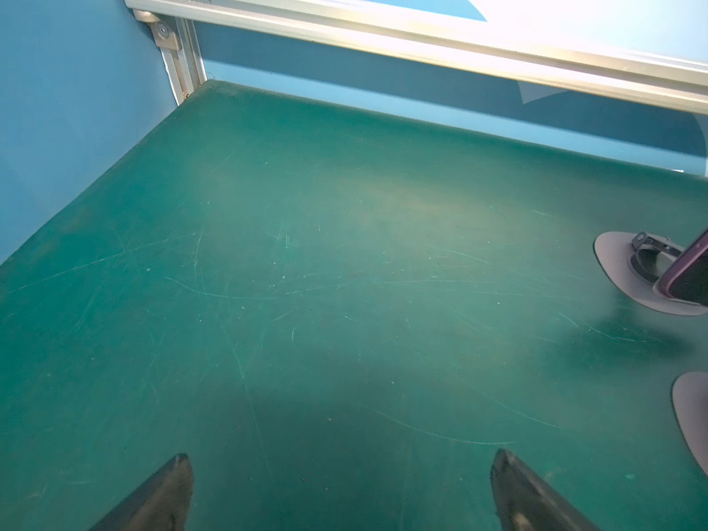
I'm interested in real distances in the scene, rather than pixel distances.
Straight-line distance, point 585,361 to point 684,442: 2.3 inches.
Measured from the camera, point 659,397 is 7.2 inches away.
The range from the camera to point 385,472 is 5.5 inches.
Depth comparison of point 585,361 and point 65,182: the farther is point 65,182.
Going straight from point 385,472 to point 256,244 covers 6.5 inches.
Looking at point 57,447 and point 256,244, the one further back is point 256,244.
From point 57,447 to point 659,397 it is 13.1 inches.
